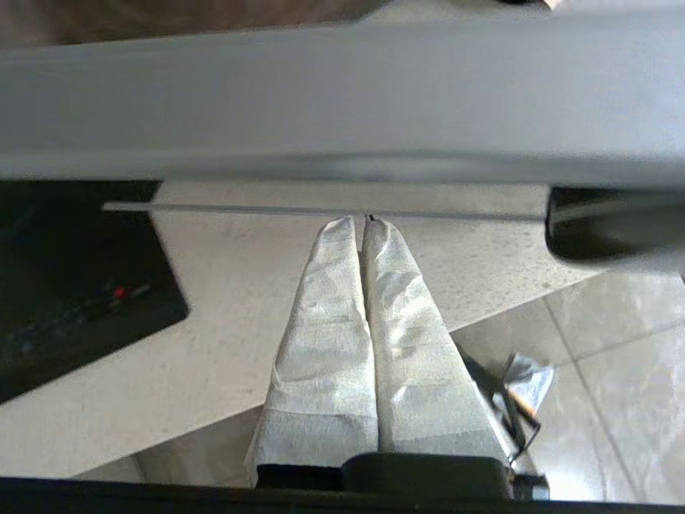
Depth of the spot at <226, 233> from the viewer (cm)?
40.2 cm
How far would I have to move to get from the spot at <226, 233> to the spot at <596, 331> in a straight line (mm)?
1011 mm
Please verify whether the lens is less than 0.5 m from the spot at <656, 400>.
no
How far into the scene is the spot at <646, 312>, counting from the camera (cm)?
108.4 cm
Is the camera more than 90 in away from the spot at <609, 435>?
no
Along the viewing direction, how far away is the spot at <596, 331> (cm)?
110.7 cm
